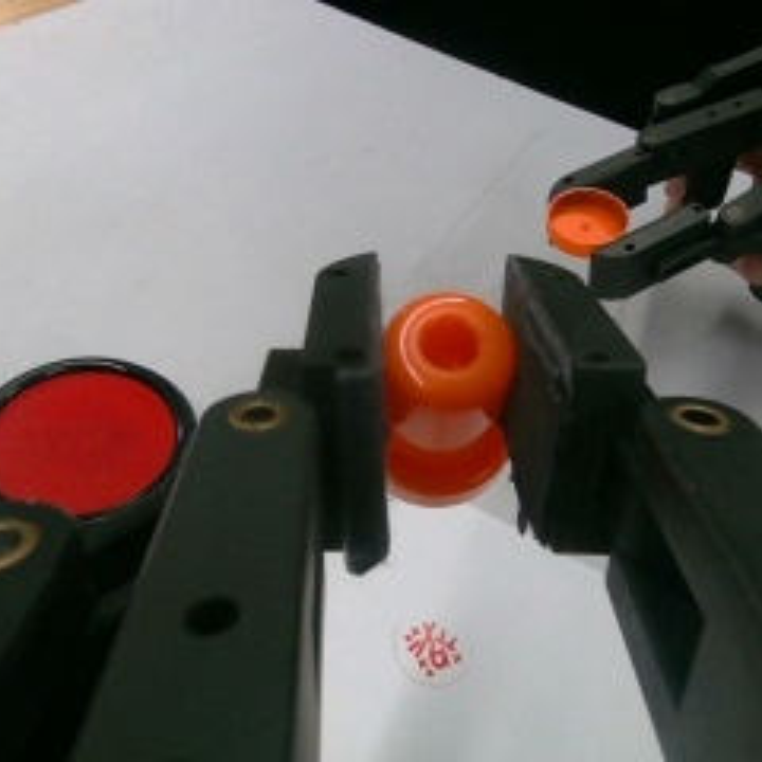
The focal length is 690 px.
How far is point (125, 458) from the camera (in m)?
0.211
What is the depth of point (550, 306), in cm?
9.2
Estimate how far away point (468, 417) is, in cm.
9.8
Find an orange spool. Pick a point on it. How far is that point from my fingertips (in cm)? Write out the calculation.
Where the fingertips would meet: at (424, 351), depth: about 10.8 cm
Orange spool: at (446, 334), depth: about 10.0 cm
Ahead = object depth - fingertip depth = 10.0 - 10.8 = -0.8 cm
Right of the fingertips: about 0.3 cm
Down from the fingertips: about -0.2 cm
Distance = sqrt(ahead^2 + right^2 + down^2) = sqrt((-0.8)^2 + 0.3^2 + (-0.2)^2) = 0.9 cm
